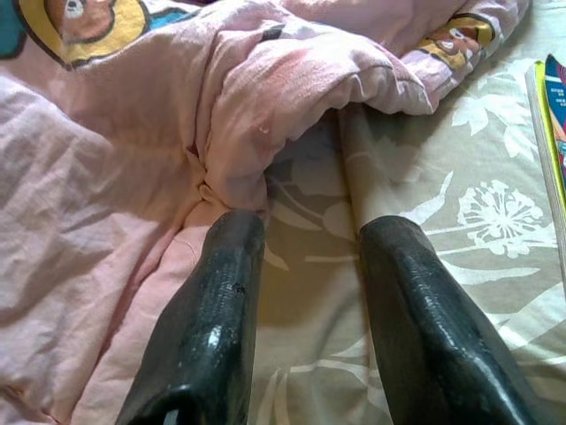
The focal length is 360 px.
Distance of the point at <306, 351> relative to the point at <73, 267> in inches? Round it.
5
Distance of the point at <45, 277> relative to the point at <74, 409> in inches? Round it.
3
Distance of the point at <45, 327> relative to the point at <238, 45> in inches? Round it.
7
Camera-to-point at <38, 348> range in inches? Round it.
7
